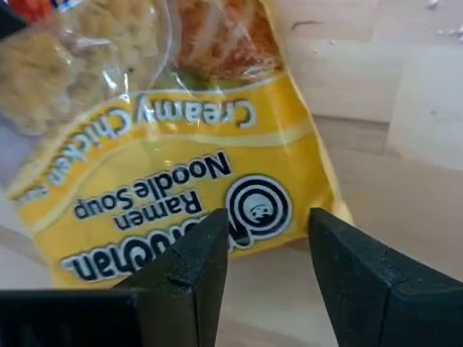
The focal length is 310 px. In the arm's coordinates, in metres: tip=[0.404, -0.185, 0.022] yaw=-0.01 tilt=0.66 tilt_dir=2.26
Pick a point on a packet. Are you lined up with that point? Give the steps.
Packet: pixel (146, 123)
Going straight down, the gripper lands at: (276, 225)
Offset right in the picture ≈ -0.042 m
Offset up in the picture ≈ 0.037 m
Picture right, in the arm's axes = (cos(yaw), sin(yaw)) = (cos(-0.01), sin(-0.01)) = (1.000, -0.010)
Picture up, in the arm's axes = (-sin(yaw), cos(yaw)) = (0.010, 1.000)
Move = offset right × picture right + offset up × picture up = -0.042 × (1.000, -0.010) + 0.037 × (0.010, 1.000) = (-0.042, 0.037) m
Target = tip + move = (0.404, -0.185) + (-0.042, 0.037) = (0.362, -0.148) m
Distance to move = √((-0.042)² + 0.037²) = 0.056 m
Lined up (within 0.02 m)? 0.056 ≥ 0.02, so no
